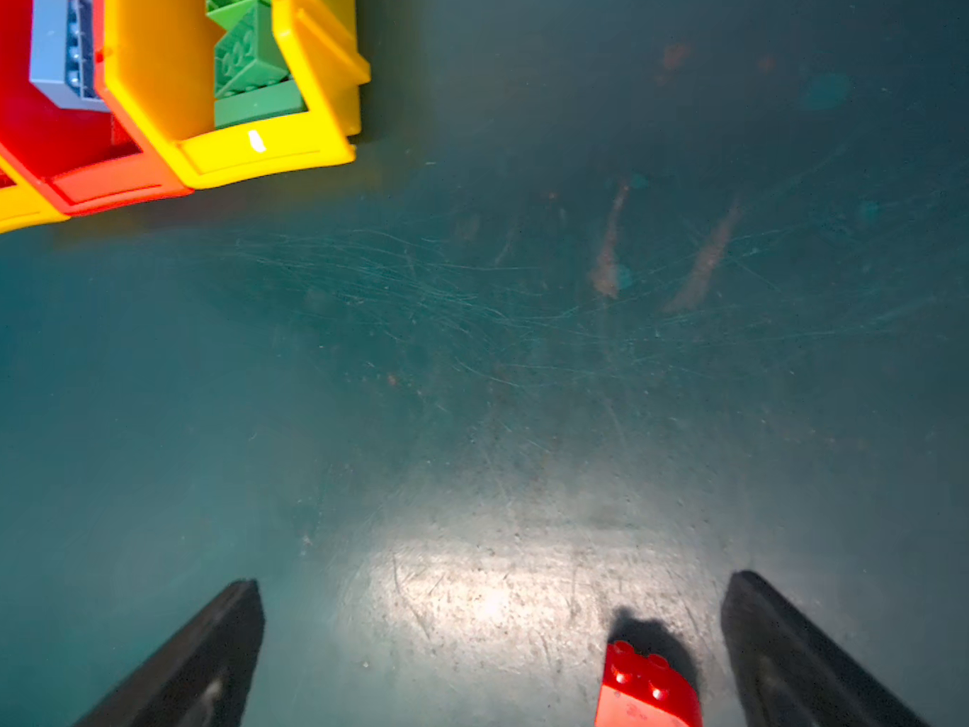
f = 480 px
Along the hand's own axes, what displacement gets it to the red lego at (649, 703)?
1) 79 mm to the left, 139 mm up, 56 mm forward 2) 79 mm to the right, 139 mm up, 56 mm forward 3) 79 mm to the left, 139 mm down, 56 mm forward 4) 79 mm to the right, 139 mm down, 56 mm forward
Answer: 4
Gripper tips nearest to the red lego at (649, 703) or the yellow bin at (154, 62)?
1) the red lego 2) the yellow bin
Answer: 1
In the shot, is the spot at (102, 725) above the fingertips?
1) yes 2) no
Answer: 2
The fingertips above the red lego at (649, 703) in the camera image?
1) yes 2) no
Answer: 1
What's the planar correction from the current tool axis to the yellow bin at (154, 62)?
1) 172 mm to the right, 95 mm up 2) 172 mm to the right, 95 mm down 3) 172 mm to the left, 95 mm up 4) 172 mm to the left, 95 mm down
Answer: 3
